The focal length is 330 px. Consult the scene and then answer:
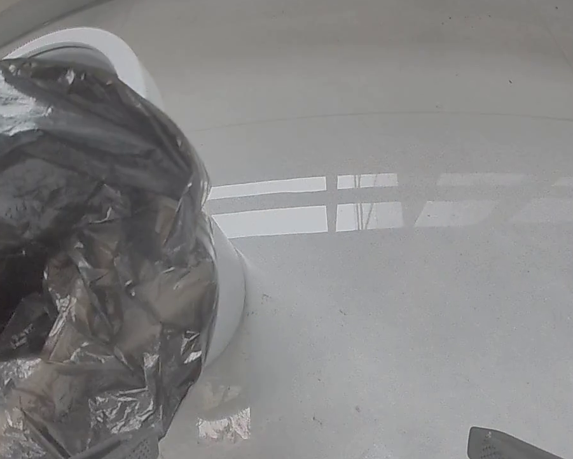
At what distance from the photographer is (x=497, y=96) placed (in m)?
0.40

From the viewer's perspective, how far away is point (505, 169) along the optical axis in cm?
36.0

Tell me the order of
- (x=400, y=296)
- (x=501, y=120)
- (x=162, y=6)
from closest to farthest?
(x=400, y=296), (x=501, y=120), (x=162, y=6)

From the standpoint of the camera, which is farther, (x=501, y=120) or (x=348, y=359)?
(x=501, y=120)

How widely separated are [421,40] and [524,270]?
1.225ft

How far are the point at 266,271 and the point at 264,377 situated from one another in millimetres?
112

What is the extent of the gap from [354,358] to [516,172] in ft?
0.99

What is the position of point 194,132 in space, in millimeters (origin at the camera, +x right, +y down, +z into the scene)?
(-127, -135, 445)

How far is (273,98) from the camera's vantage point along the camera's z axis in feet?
1.46

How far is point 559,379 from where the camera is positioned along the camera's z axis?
0.861 feet

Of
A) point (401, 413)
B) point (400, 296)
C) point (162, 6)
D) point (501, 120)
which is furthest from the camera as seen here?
point (162, 6)

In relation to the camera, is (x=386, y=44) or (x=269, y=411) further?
(x=386, y=44)

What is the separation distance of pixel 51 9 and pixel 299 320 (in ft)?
3.04

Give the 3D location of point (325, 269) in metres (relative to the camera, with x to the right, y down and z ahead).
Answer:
(0.042, 0.042, 0.346)

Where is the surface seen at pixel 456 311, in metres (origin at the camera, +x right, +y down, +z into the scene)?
(0.176, 0.082, 0.308)

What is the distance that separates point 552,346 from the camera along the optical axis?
0.28 metres

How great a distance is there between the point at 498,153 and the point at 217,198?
1.170 feet

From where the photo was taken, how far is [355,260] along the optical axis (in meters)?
0.34

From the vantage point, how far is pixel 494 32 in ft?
1.49

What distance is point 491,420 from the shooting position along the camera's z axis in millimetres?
261

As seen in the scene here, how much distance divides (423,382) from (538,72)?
1.626ft

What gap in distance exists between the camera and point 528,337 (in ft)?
0.94

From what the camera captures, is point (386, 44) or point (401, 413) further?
point (386, 44)
